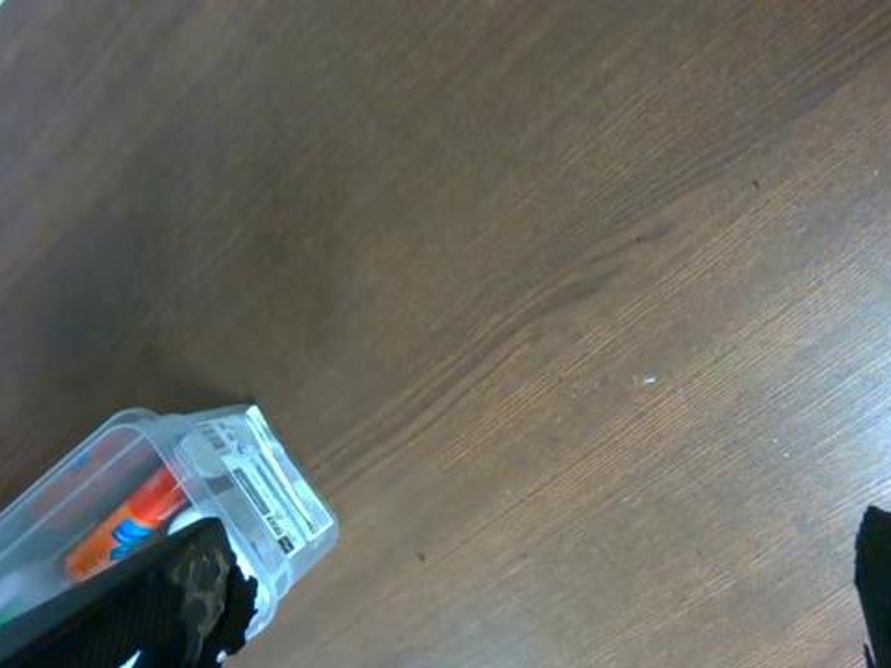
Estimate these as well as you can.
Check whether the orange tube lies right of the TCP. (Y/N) N
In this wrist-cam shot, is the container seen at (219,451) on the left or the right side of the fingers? left
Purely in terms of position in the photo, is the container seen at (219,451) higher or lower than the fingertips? higher
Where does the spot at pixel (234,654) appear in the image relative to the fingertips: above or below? below
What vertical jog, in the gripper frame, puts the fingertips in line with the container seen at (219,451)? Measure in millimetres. down 133
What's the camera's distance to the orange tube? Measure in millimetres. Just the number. 379
